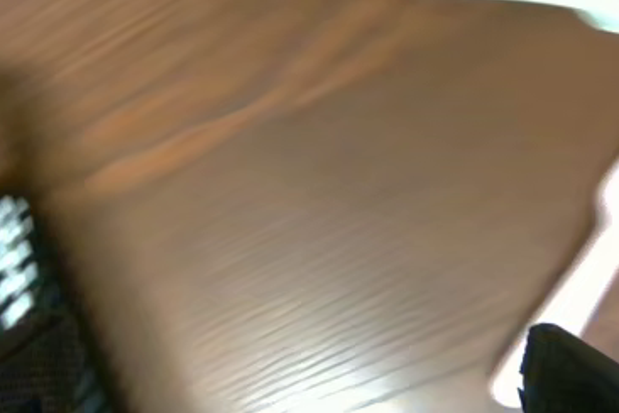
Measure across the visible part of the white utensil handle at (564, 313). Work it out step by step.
True size ≈ 2.4 cm
Opposite edges: (546, 299), (584, 328)
Size in the image = √((584 - 546)² + (328 - 299)²) = 48 px
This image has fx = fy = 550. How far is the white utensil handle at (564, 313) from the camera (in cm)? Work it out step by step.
Depth = focal length × true size / size in the image = 550 × 2.4 / 48 = 27.5 cm
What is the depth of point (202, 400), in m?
0.305
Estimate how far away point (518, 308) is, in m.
0.283
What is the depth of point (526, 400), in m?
0.093
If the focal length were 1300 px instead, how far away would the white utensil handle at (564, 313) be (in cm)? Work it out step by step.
Depth = focal length × true size / size in the image = 1300 × 2.4 / 48 = 65.0 cm
